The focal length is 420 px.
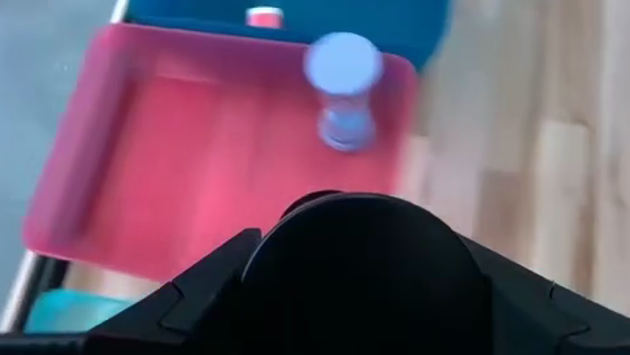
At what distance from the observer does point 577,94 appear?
346mm

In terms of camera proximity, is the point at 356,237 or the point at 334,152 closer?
the point at 356,237

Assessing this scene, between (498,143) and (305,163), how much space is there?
157mm

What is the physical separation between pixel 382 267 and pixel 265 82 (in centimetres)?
32.7

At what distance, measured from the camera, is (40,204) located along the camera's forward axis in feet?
0.99

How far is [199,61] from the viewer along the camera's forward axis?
37.3 centimetres

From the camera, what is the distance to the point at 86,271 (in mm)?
347

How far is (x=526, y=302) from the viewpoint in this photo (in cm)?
6.9

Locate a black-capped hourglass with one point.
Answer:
(360,303)

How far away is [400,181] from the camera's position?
342 mm

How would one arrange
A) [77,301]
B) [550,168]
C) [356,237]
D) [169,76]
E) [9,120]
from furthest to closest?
[9,120]
[169,76]
[550,168]
[77,301]
[356,237]

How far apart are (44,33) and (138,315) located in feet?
4.67

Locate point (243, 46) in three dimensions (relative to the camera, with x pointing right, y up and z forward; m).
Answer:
(-0.057, 0.104, 0.335)

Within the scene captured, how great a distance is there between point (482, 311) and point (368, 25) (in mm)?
350

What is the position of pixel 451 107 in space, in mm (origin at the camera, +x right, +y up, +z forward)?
(114, 59, 355)

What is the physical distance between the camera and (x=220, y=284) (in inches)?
2.92

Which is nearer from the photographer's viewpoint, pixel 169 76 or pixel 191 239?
pixel 191 239

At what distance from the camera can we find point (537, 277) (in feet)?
0.26
